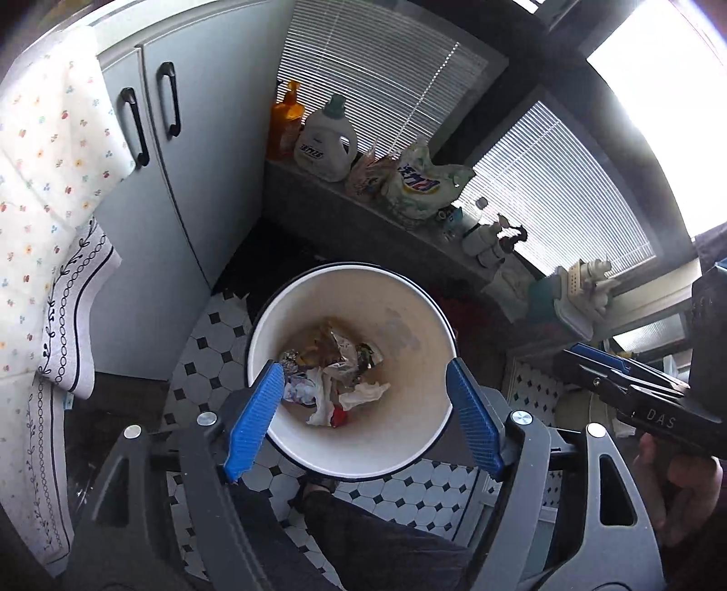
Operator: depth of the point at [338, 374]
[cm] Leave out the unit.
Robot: 47.2
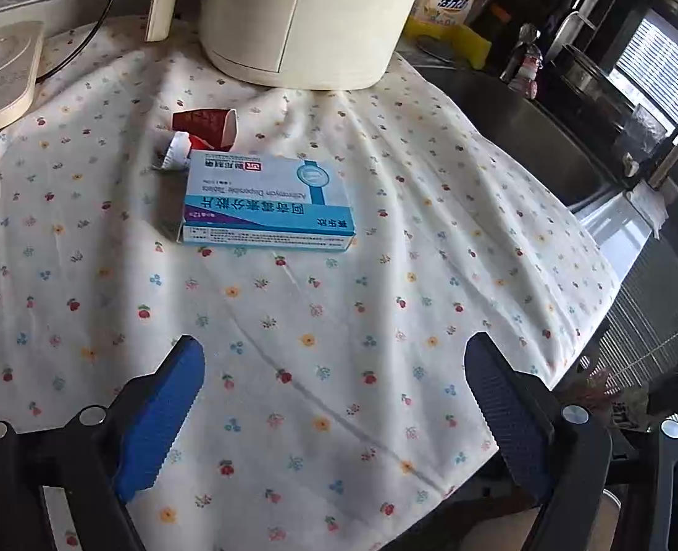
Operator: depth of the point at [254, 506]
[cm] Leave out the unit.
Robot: 14.9
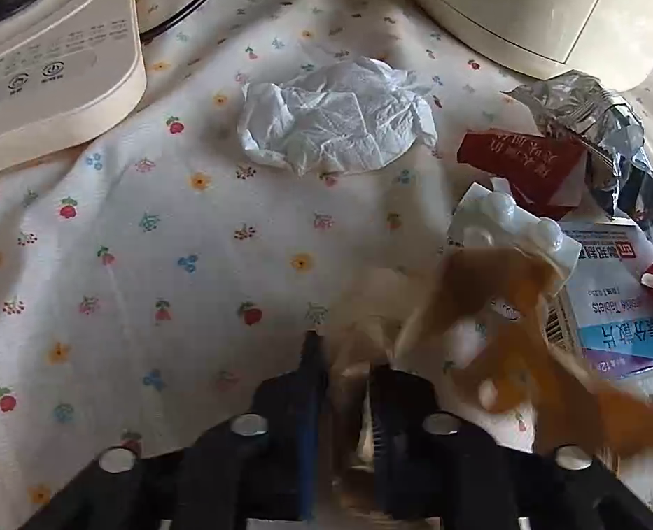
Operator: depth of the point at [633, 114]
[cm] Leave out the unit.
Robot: 14.4
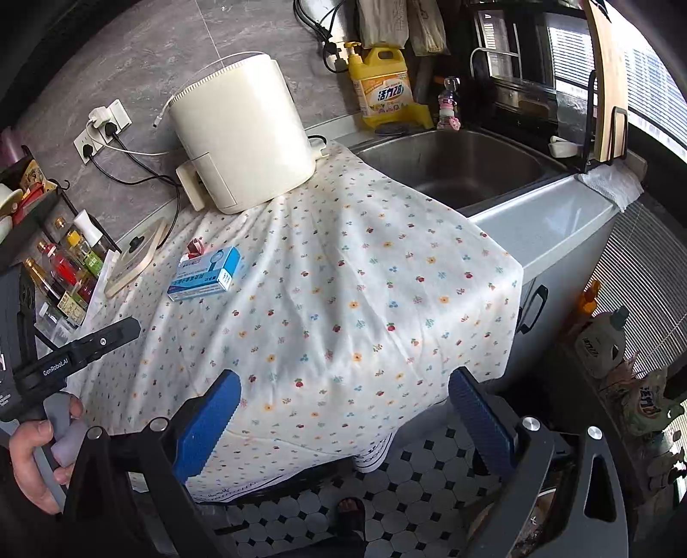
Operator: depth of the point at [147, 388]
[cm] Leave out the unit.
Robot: 24.2
